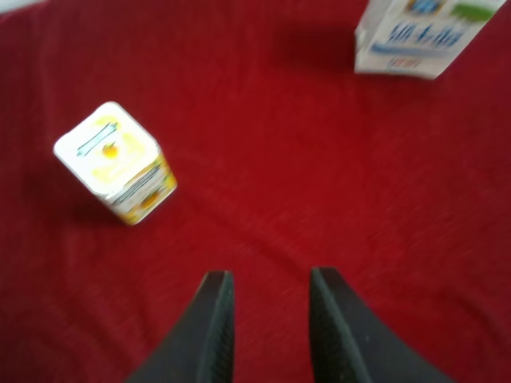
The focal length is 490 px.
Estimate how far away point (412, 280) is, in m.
0.329
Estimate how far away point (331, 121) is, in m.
0.360
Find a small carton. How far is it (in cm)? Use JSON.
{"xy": [110, 153], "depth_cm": 26.6}
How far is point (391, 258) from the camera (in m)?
0.333
